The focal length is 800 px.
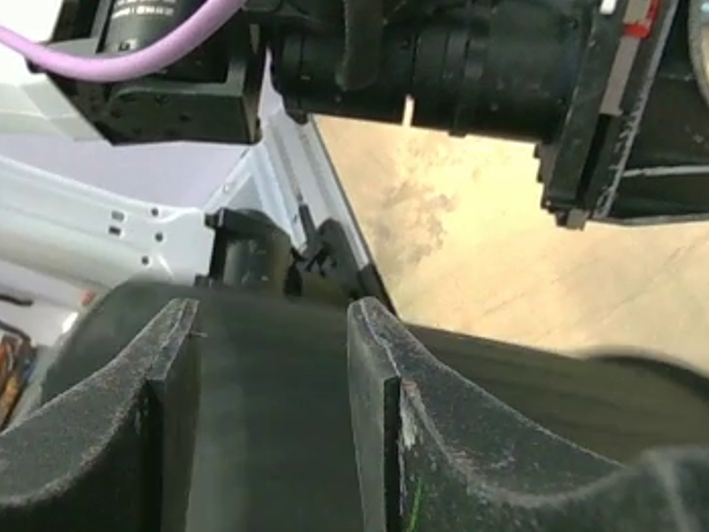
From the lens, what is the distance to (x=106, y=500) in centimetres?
6.7

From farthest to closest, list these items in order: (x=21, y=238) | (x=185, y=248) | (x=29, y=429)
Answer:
(x=185, y=248) > (x=21, y=238) > (x=29, y=429)

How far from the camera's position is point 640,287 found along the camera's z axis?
0.460 m

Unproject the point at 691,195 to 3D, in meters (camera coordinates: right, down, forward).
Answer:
(0.132, -0.028, 0.325)

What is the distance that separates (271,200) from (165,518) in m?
0.688

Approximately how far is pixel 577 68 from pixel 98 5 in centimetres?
18.2

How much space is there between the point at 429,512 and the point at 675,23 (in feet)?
0.845

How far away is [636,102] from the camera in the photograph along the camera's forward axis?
284 mm

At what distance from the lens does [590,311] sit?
481 millimetres

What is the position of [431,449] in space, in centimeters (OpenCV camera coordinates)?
(0.7, 1.8, 8.1)

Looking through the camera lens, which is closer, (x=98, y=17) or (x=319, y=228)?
(x=98, y=17)

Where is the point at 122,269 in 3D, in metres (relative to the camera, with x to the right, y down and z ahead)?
(-0.148, 0.002, 0.498)

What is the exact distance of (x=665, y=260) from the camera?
454 mm

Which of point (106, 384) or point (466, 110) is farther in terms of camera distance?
point (466, 110)

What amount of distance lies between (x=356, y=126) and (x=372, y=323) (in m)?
0.618

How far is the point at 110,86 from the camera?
11.61 inches

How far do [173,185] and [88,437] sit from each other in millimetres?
802

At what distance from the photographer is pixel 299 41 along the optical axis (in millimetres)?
286

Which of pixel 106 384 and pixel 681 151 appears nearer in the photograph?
pixel 106 384

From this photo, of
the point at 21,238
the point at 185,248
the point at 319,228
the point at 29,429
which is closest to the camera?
the point at 29,429

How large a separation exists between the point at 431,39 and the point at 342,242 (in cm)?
38.4

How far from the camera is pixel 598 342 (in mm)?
469

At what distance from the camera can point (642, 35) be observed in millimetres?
270
